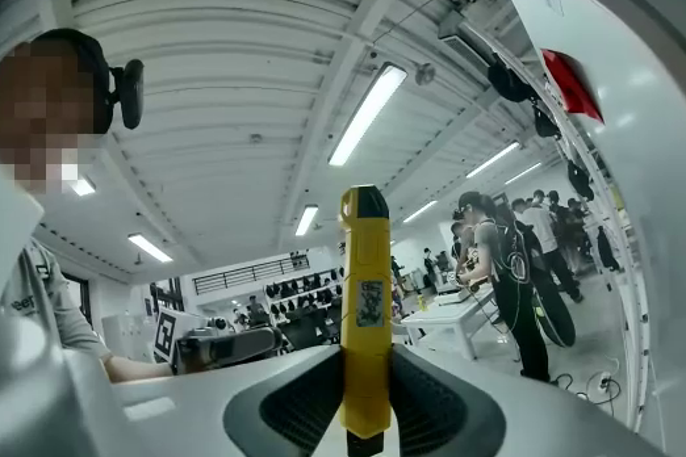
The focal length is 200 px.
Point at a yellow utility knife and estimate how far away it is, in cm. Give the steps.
Location: (364, 313)
Opposite edges: (341, 323), (390, 322)
Size in the image = sqrt((390 - 341)^2 + (323 - 322)^2) = 49 px
Actual size: about 2.6 cm
Distance from the camera = focal length * actual size / size in the image = 200 * 2.6 / 49 = 10.6 cm
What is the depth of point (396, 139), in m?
2.59
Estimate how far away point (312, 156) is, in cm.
206.6
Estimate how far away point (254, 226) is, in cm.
352.6
